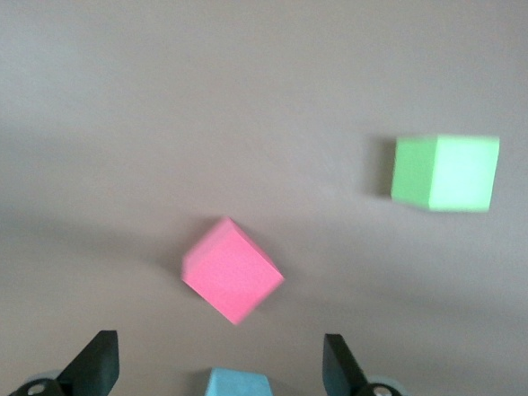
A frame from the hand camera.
**Question:** Along the direction of approach, how far does the pink block at (227, 268) lie ahead of the tips? Roughly is fine.
**Answer:** About 13 centimeters.

**Question:** Does pointing the jaws straight at the pink block at (227, 268) require an upward or a downward shift in the gripper camera image?
**Answer:** That's a move up.

**Question:** Advance the TCP 7 centimeters along its approach direction: would it remain short of the green block at (444, 172)?
**Answer:** yes

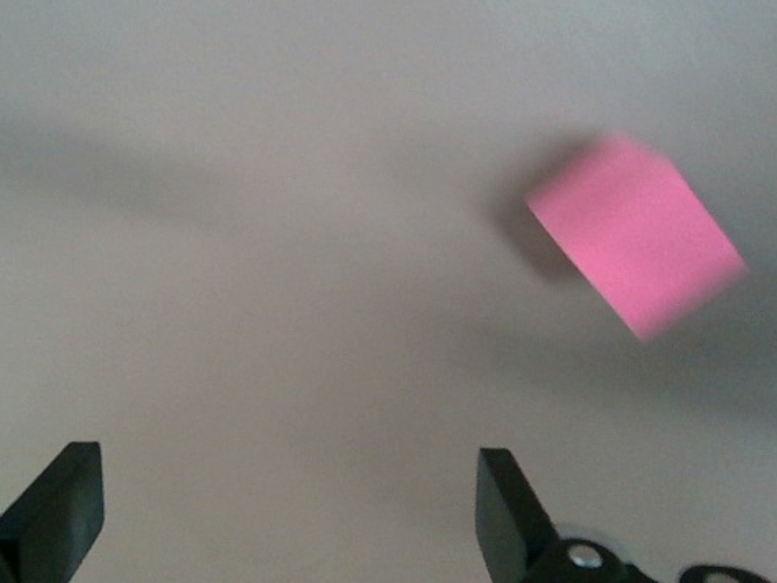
**Question:** Along the direction of approach, how far does the pink block lie ahead of the tips? Roughly is fine.
**Answer:** About 13 centimeters.

**Question:** Does pointing the jaws straight at the pink block require an upward or a downward shift in the gripper camera image?
**Answer:** That's a move up.

